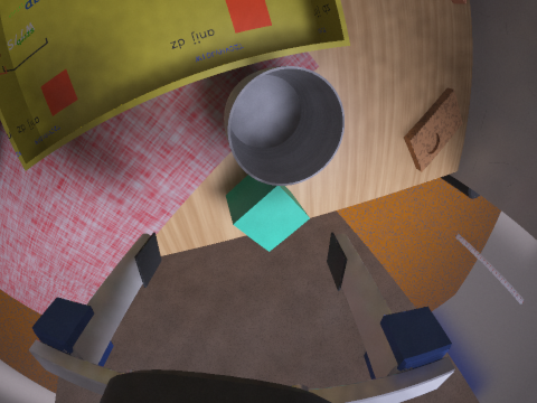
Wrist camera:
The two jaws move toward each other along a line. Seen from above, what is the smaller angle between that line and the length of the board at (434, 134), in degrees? Approx. 43°.
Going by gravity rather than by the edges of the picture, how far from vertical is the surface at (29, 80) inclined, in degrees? Approx. 90°.
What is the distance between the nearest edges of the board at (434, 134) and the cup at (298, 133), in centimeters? Approx. 11.5cm.
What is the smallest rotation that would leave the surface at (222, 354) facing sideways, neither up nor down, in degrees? Approx. 0°.
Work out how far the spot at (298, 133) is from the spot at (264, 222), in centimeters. Approx. 6.9cm.
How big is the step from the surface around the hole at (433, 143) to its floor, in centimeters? Approx. 0.4cm.
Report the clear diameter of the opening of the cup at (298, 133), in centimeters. Approx. 6.3cm.
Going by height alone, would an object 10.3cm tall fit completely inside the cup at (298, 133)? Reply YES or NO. NO.
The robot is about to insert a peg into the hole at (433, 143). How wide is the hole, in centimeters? Approx. 2.5cm.
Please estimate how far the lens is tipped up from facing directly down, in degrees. Approx. 35°.
